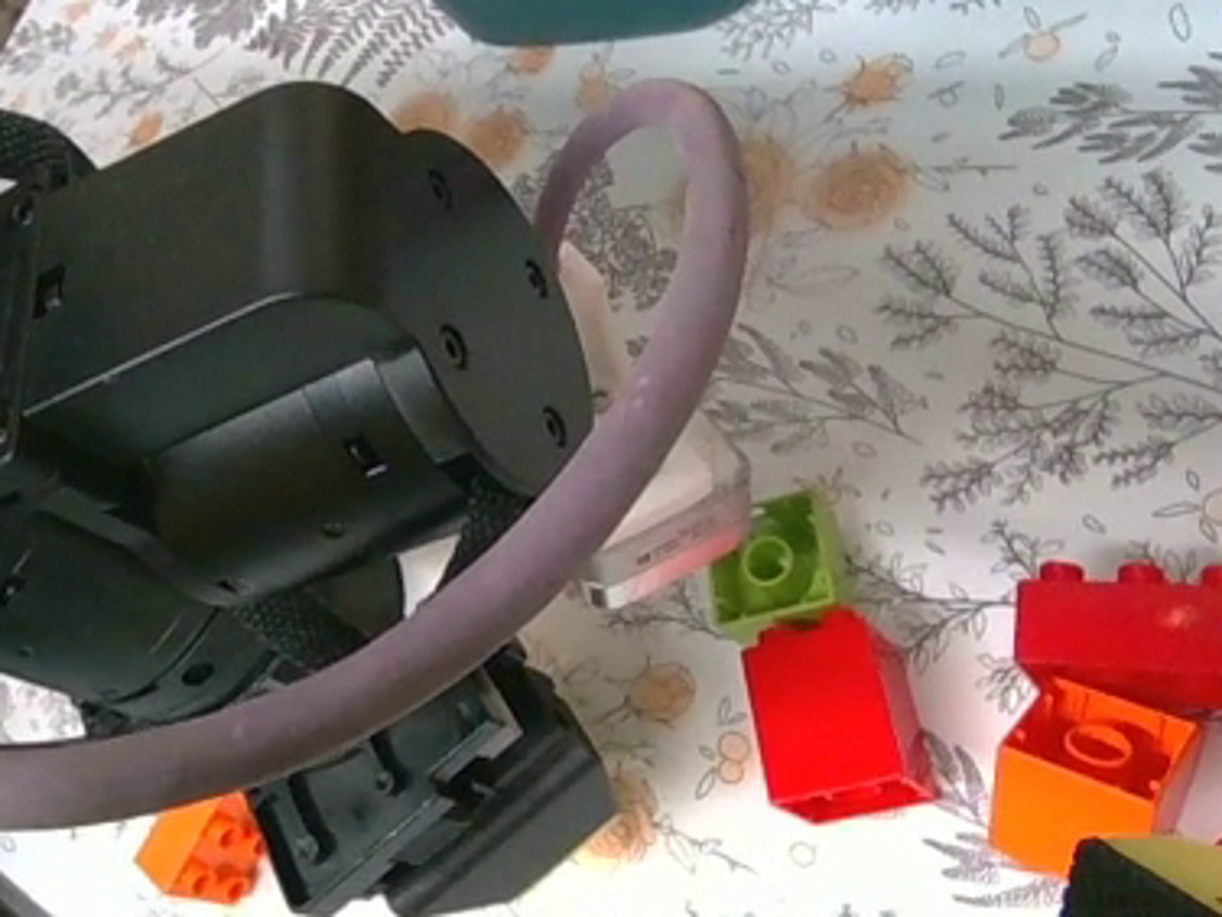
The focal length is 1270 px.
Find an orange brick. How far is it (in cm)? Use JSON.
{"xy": [1090, 765], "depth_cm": 26.4}
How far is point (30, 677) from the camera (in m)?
0.216
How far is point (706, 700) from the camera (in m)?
0.344
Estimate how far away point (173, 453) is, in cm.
17.4
